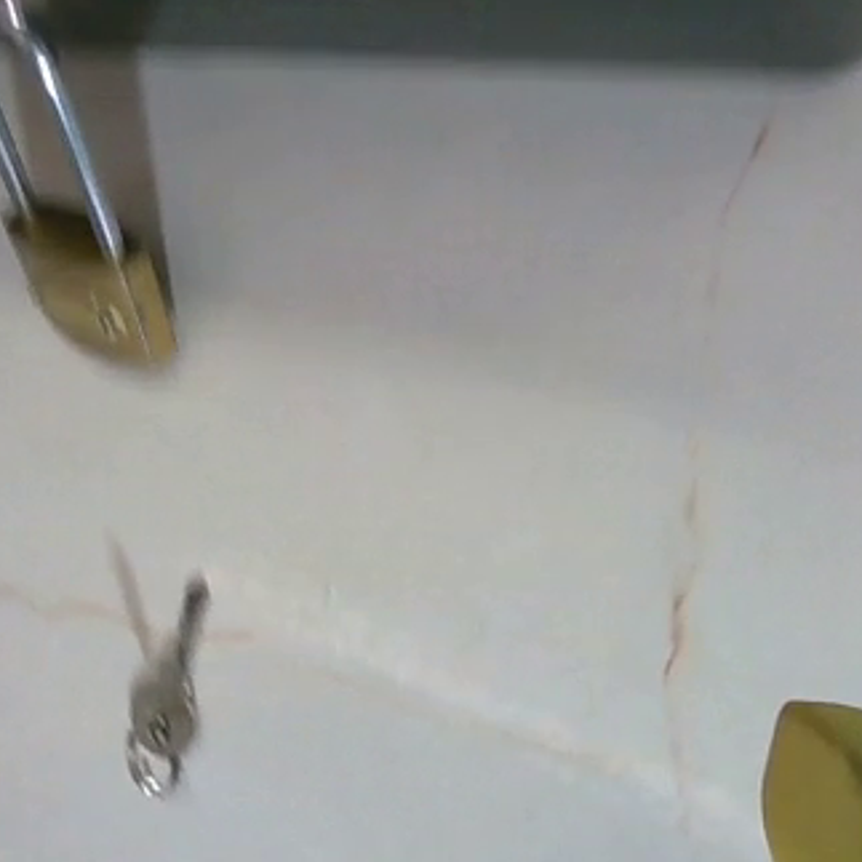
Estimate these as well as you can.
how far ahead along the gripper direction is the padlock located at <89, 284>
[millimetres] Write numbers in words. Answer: one hundred one millimetres
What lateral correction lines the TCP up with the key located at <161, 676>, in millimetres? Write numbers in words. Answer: left forty-one millimetres
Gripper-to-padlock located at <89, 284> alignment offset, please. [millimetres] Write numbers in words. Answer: left fifty millimetres / up four millimetres
